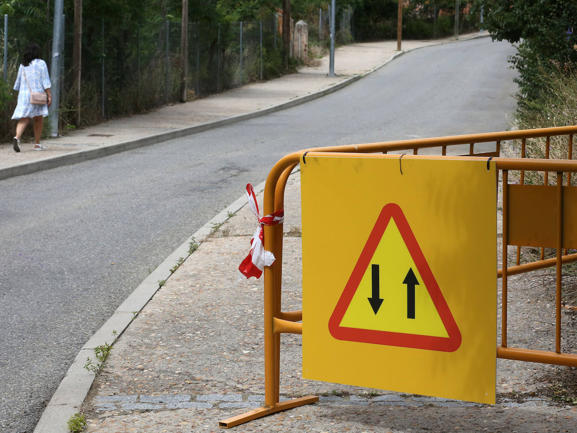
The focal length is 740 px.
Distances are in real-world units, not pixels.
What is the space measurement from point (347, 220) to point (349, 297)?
352 millimetres

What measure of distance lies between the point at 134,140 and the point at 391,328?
1268cm

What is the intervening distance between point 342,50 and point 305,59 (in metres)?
8.73

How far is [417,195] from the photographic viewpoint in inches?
124

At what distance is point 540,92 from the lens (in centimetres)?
1489

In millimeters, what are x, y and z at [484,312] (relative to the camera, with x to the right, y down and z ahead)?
(824, 406, 3106)

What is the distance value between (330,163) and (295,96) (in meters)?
22.2

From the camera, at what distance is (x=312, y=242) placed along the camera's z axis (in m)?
3.44

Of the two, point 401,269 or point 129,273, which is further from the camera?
point 129,273

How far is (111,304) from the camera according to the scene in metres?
5.78

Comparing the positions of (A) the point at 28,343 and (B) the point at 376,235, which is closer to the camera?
(B) the point at 376,235

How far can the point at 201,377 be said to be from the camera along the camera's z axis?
4193 millimetres

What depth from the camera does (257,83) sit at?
30274mm

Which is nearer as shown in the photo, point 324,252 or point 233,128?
point 324,252

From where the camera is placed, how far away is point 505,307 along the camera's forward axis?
3.35m

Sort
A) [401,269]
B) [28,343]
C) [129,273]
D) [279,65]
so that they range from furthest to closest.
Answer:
[279,65]
[129,273]
[28,343]
[401,269]

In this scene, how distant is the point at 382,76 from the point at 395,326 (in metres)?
30.0

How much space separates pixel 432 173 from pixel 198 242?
4574 mm

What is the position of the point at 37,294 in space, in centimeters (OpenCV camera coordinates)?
(-204, 63, 600)

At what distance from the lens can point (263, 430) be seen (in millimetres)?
3531

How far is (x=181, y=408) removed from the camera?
3804 mm

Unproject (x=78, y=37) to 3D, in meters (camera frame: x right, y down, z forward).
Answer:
(-4.70, -4.01, 16.49)

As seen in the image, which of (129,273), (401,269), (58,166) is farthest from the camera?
(58,166)
